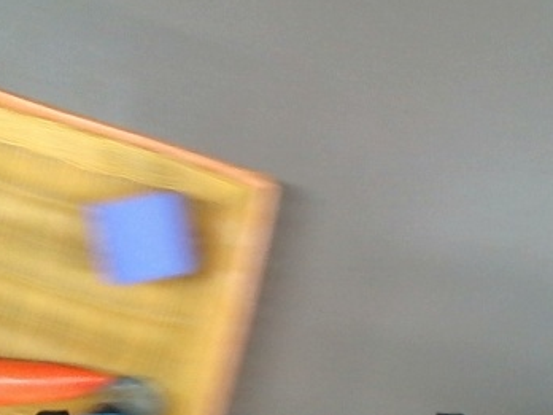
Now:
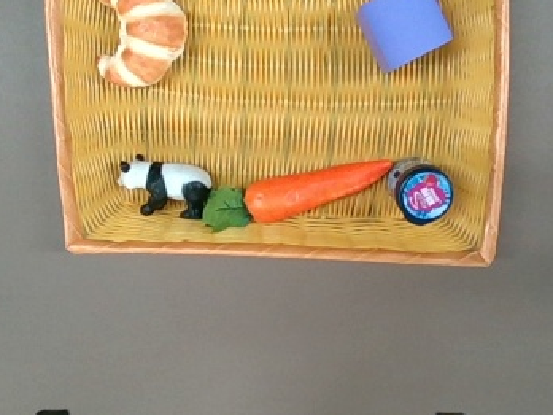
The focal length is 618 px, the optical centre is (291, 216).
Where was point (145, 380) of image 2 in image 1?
out of view
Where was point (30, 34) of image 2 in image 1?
out of view
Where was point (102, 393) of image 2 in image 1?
out of view
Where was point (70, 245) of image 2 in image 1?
out of view
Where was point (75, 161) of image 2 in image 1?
out of view
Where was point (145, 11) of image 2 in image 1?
out of view
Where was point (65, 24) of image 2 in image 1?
out of view
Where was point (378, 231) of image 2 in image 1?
out of view
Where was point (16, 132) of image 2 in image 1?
out of view
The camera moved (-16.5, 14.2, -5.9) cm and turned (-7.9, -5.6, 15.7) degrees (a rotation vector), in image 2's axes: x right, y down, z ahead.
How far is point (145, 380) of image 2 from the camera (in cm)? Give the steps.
Same point in image 1: out of view, so can't triangulate
Estimated depth ≈ 65.9 cm
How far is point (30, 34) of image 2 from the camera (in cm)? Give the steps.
Same point in image 1: out of view, so can't triangulate
Estimated depth ≈ 59.9 cm
